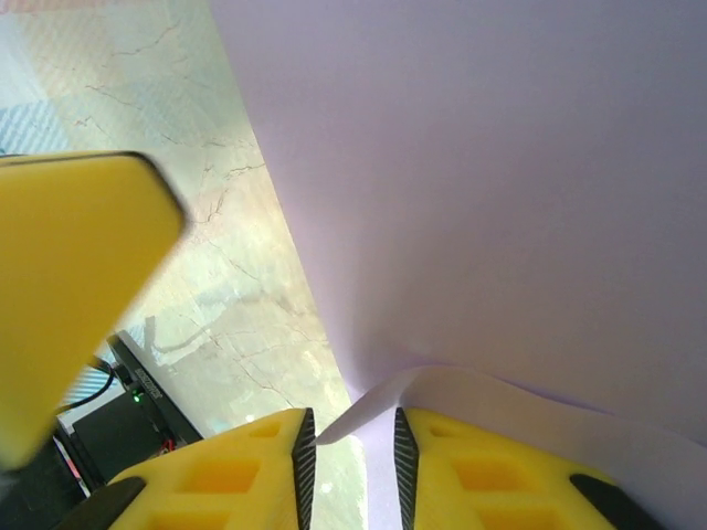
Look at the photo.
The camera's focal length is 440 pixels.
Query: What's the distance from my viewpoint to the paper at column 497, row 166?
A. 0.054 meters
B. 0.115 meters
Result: A
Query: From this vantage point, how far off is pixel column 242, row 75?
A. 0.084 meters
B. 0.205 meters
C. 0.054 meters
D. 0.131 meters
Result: A
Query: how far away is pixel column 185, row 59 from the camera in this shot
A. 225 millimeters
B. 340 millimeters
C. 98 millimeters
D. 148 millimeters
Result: C
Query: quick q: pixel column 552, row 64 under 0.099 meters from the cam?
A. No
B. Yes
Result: B
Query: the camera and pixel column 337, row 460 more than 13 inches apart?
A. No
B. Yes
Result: A
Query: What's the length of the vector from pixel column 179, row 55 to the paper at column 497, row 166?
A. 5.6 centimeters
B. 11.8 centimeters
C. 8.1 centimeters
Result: C
